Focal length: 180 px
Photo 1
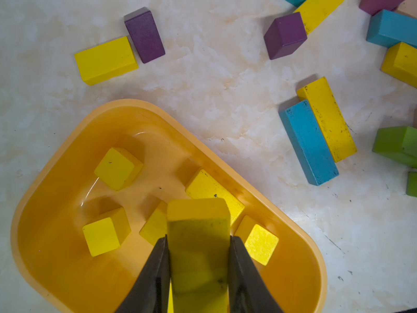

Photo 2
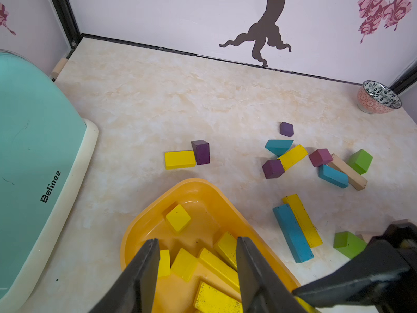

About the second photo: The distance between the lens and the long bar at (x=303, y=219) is 35 centimeters.
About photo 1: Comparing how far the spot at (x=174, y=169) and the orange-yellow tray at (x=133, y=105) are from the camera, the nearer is the orange-yellow tray at (x=133, y=105).
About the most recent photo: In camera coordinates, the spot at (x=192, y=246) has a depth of 29 centimeters.
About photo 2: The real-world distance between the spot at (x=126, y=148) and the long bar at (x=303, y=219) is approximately 37 centimeters.
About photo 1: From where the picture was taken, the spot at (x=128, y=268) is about 19 centimeters away.
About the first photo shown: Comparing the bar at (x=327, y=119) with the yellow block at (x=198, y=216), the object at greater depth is the bar.
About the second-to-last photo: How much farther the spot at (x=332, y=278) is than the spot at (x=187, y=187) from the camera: 5 centimeters.
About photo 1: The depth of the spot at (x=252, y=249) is 18 centimeters.
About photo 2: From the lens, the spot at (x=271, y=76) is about 59 centimeters away.
